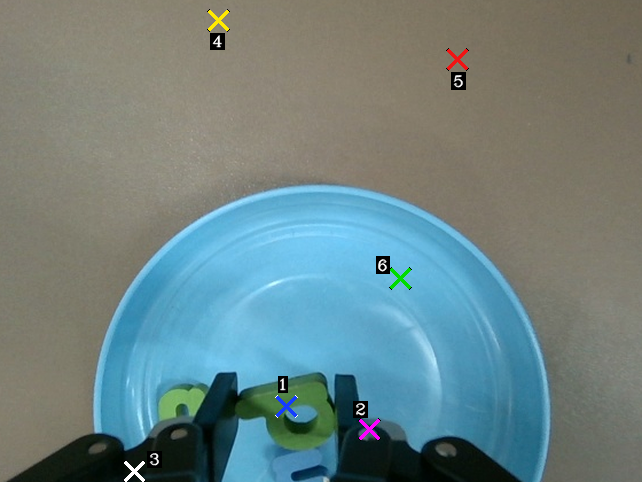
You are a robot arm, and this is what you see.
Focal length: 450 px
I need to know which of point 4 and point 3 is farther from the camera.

point 4

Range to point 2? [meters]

0.118

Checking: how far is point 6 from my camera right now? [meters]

0.211

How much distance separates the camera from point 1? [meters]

0.156

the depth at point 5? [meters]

0.218

